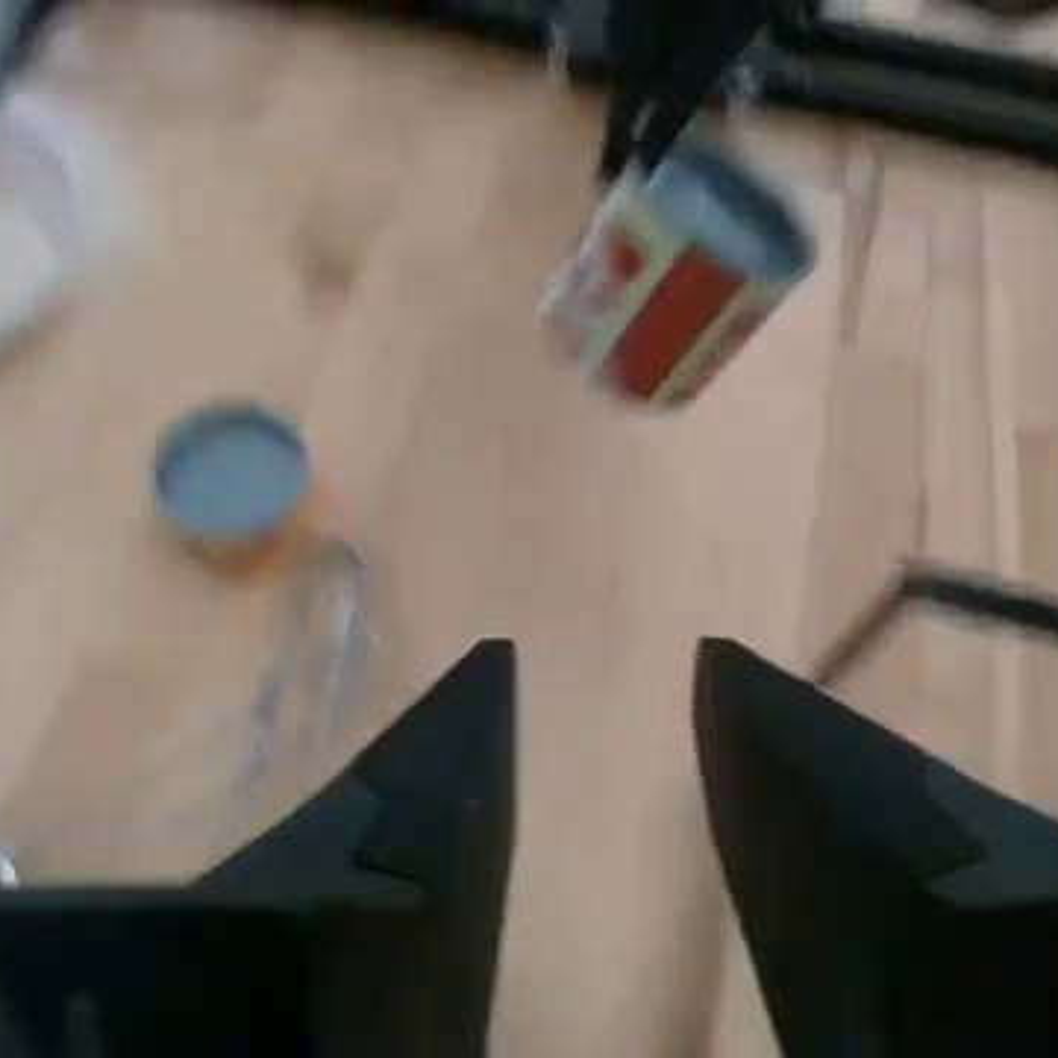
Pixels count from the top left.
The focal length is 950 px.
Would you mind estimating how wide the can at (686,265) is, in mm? 55mm
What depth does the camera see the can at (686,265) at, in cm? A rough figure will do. 25cm
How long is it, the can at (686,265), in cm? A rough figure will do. 8cm
